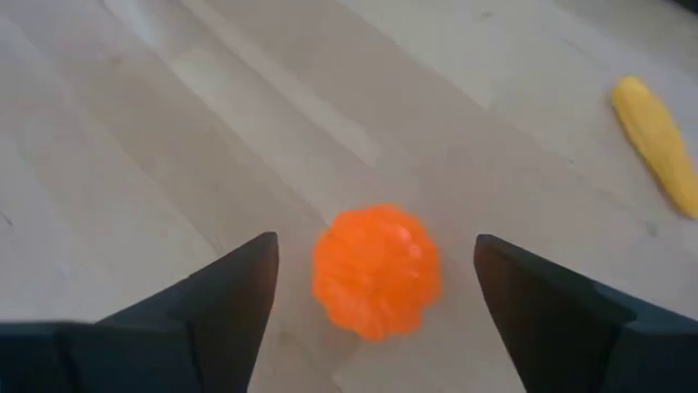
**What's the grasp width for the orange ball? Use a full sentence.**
A grasp on the orange ball requires a jaw opening of about 5.1 centimeters.

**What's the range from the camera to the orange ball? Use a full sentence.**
The distance between the lens and the orange ball is 13.2 centimeters.

